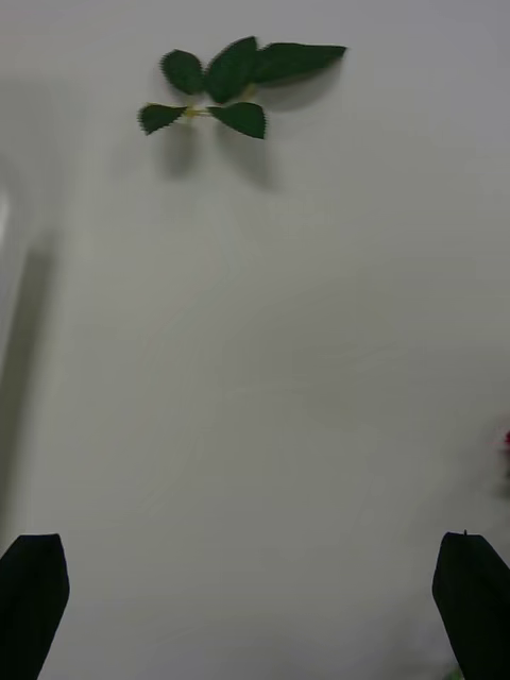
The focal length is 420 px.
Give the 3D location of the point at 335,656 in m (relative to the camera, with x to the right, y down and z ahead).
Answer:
(0.041, 0.158, 0.206)

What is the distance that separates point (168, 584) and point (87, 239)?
20.3 cm

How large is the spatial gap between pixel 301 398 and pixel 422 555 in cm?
10.2

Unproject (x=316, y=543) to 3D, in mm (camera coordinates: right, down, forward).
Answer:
(33, 107, 218)

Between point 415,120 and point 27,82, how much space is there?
26.7cm

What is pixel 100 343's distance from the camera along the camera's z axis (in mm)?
242

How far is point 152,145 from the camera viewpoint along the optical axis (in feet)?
0.89

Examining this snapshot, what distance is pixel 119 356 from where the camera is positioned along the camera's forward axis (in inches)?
9.47

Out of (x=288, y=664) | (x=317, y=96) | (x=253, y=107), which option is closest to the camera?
(x=288, y=664)

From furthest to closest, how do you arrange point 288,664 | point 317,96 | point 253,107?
1. point 317,96
2. point 253,107
3. point 288,664

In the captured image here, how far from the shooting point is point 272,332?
244 millimetres

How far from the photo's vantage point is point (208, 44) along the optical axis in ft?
0.96

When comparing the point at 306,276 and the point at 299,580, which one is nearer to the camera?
the point at 299,580

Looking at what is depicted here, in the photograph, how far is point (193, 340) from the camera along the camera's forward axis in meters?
0.24

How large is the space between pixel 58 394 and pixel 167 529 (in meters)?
0.10

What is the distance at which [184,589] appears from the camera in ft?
0.70

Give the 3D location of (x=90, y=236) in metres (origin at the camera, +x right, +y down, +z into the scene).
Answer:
(-0.100, -0.065, 0.258)

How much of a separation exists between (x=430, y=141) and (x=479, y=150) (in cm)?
3.2

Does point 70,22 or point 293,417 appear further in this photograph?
point 70,22

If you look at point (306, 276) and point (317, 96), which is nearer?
point (306, 276)

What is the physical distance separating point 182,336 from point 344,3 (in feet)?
0.89

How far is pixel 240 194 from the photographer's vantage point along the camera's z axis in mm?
264

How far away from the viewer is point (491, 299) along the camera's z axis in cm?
24.7
